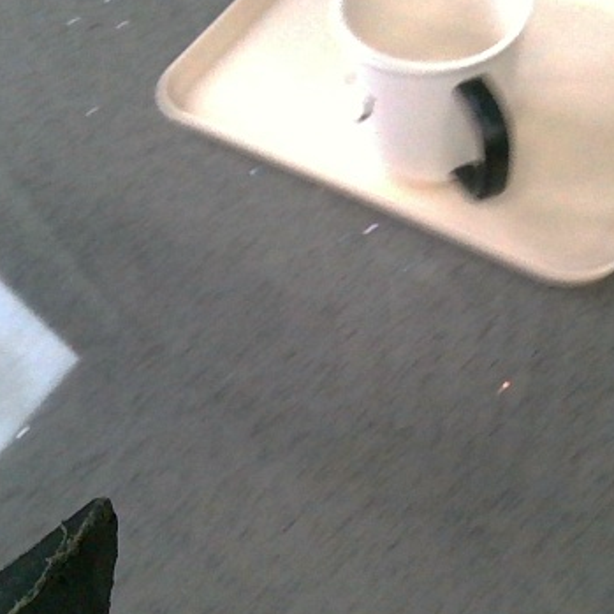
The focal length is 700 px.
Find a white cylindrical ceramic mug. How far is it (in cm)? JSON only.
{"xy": [430, 18], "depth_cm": 38.0}
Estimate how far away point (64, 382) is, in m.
0.359
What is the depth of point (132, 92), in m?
0.458
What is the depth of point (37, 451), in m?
0.342
